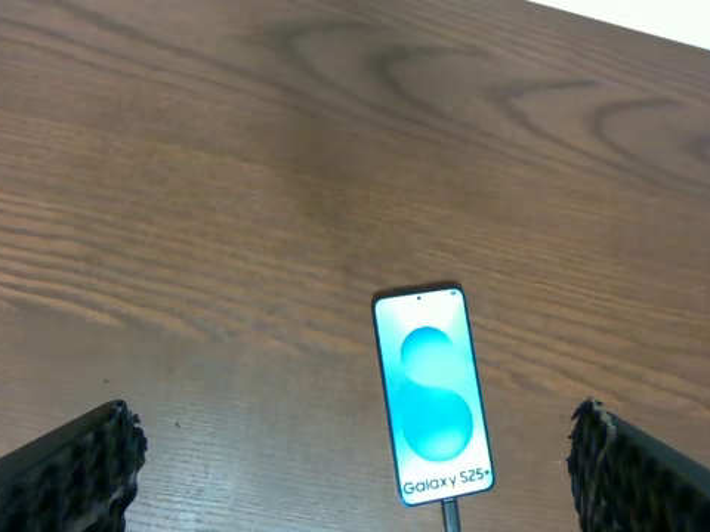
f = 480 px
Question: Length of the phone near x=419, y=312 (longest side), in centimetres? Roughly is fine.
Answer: Looks like 16 cm.

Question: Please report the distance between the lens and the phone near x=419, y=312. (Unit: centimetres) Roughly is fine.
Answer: Roughly 37 cm.

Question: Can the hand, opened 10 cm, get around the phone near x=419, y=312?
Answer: Yes.

